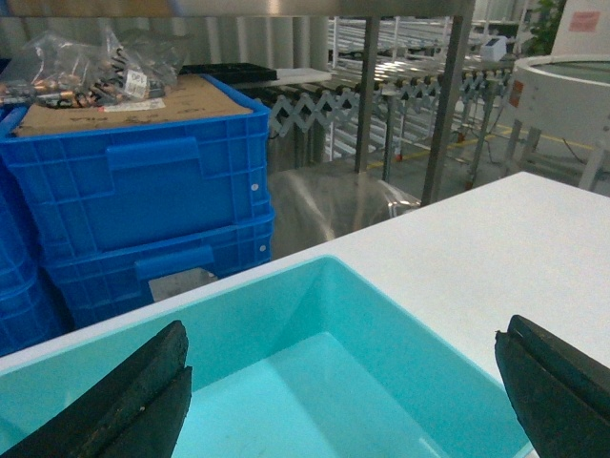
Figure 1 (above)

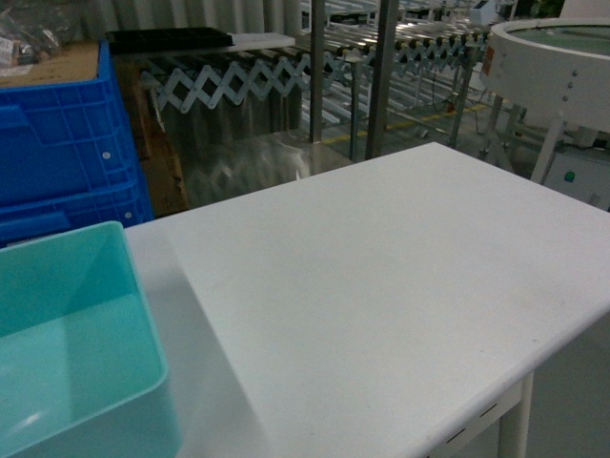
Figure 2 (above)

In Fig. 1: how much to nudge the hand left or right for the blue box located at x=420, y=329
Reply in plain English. 7.8 cm right, roughly.
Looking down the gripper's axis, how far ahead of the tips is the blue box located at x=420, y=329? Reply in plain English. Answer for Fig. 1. The blue box located at x=420, y=329: 15.7 cm.
